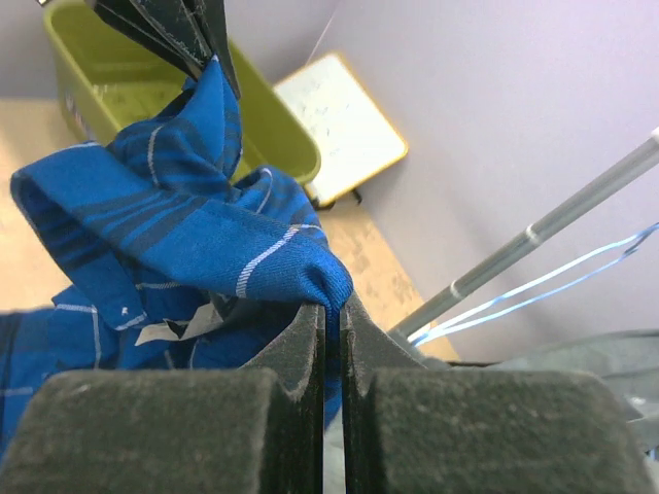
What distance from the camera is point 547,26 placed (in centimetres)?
59.4

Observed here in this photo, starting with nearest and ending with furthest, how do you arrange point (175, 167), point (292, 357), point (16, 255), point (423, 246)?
point (292, 357) < point (175, 167) < point (16, 255) < point (423, 246)

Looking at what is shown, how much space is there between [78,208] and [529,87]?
2.184ft

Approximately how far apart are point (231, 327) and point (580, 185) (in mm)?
612

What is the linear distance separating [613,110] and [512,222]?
0.705 ft

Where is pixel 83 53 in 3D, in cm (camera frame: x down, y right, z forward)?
(-30.5, -38.6, 61.0)

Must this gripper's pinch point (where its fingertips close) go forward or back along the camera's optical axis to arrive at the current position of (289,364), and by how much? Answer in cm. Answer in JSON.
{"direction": "back", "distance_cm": 7.1}

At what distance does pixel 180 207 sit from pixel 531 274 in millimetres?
657

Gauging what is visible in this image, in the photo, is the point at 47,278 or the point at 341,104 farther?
the point at 341,104

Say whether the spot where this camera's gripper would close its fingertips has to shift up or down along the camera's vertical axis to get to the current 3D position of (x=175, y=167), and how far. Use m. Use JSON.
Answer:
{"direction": "up", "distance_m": 0.053}

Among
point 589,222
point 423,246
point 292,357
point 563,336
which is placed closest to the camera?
point 292,357

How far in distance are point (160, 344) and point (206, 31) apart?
0.523 feet

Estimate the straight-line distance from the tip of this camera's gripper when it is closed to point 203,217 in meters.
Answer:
0.058

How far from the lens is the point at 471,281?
1.518 ft

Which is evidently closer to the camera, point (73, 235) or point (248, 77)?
point (73, 235)

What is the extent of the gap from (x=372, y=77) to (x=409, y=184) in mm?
233

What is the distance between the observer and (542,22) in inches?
23.51

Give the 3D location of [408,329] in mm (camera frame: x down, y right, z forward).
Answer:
(105, 98, 551)

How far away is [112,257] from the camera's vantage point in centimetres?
19.8

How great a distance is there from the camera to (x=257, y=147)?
725 millimetres

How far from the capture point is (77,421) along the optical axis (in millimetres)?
32

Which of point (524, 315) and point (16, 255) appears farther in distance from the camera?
point (524, 315)

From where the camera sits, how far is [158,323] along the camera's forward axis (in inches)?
8.25

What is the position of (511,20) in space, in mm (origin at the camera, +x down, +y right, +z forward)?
(-364, 274, 625)

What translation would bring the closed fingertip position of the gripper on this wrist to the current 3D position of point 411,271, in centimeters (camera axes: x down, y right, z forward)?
(2.3, 15.8, 70.0)

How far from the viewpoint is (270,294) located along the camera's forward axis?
134mm

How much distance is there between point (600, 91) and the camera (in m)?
0.568
